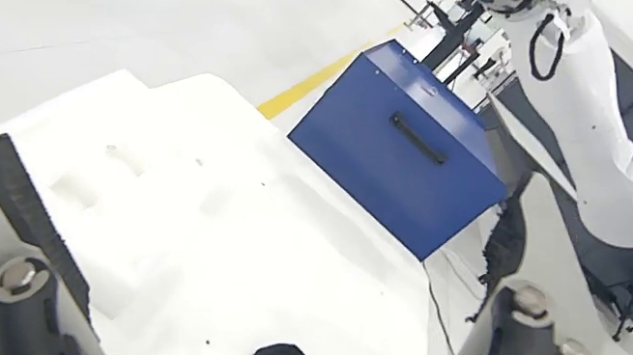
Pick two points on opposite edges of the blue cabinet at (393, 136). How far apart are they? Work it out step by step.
True size ≈ 39.9 cm
Opposite edges: (334, 81), (478, 216)
Size in pixels = √((478 − 334)² + (216 − 81)²) = 197 px
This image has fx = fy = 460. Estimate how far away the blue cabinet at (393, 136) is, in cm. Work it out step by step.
Depth = focal length × true size ÷ size in pixels = 460 × 39.9 ÷ 197 = 93.2 cm
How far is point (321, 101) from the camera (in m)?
0.97
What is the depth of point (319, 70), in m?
3.67
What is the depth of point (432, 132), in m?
0.92
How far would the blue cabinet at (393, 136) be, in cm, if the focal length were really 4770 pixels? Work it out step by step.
Depth = focal length × true size ÷ size in pixels = 4770 × 39.9 ÷ 197 = 966.1 cm
